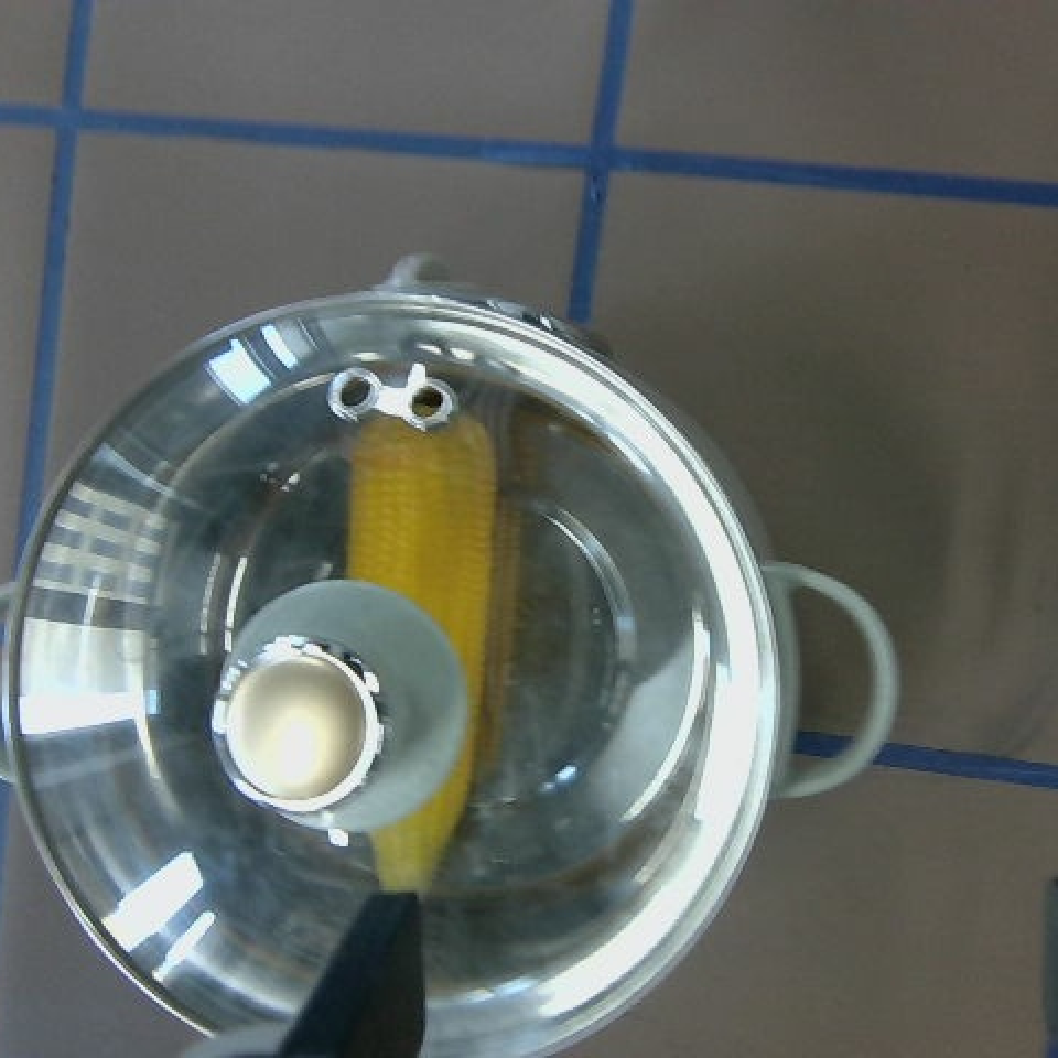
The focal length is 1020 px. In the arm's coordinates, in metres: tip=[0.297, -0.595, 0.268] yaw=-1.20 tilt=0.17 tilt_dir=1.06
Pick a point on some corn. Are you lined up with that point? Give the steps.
Corn: at (419, 486)
Where the gripper would land: (746, 744)
Offset right in the picture ≈ -0.105 m
Offset up in the picture ≈ 0.081 m
Picture right, in the arm's axes = (cos(yaw), sin(yaw)) = (cos(-1.20), sin(-1.20)) = (0.362, -0.932)
Picture up, in the arm's axes = (-sin(yaw), cos(yaw)) = (0.932, 0.362)
Move = offset right × picture right + offset up × picture up = -0.105 × (0.362, -0.932) + 0.081 × (0.932, 0.362) = (0.037, 0.127) m
New position = tip + move = (0.297, -0.595) + (0.037, 0.127) = (0.334, -0.468) m
Distance to move = √(0.037² + 0.127²) = 0.132 m
Lined up (within 0.02 m)? 0.132 ≥ 0.02, so no
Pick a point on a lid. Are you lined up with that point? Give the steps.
Lid: at (523, 560)
Where the gripper would land: (746, 744)
Offset right in the picture ≈ -0.073 m
Offset up in the picture ≈ 0.056 m
Picture right, in the arm's axes = (cos(yaw), sin(yaw)) = (cos(-1.20), sin(-1.20)) = (0.362, -0.932)
Picture up, in the arm's axes = (-sin(yaw), cos(yaw)) = (0.932, 0.362)
Move = offset right × picture right + offset up × picture up = -0.073 × (0.362, -0.932) + 0.056 × (0.932, 0.362) = (0.026, 0.088) m
New position = tip + move = (0.297, -0.595) + (0.026, 0.088) = (0.323, -0.507) m
Distance to move = √(0.026² + 0.088²) = 0.092 m
Lined up (within 0.02 m)? 0.092 ≥ 0.02, so no
